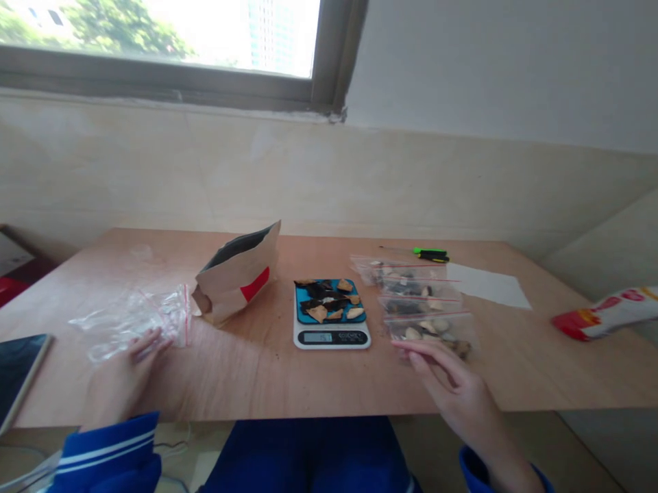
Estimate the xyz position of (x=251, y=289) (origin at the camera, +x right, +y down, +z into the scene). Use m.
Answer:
(-0.126, 0.093, 0.343)

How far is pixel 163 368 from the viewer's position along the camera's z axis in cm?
30.2

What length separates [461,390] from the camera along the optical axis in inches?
8.64

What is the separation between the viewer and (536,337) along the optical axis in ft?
1.542

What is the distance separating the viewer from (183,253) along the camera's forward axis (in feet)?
1.722

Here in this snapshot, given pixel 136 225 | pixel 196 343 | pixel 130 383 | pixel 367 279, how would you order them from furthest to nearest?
pixel 136 225 → pixel 367 279 → pixel 196 343 → pixel 130 383

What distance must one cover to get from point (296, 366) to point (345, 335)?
4.00 inches

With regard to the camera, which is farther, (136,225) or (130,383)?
(136,225)

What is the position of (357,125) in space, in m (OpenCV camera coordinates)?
(0.055, -0.328, 0.457)

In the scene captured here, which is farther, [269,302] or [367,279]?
[367,279]

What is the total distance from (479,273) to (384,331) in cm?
37.2

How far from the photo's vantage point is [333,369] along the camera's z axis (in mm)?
343

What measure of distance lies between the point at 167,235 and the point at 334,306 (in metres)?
0.542

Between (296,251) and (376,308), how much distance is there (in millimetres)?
285

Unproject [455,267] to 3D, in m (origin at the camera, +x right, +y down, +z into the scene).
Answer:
(0.334, 0.074, 0.622)

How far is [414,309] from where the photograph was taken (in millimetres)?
444

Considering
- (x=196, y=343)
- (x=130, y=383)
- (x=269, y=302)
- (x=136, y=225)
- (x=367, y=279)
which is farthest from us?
(x=136, y=225)

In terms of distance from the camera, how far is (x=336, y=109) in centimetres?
43.3

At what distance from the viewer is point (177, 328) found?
1.153 ft

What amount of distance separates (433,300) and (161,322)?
50.7 cm

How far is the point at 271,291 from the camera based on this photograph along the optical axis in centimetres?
46.1

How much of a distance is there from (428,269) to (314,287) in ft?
0.897
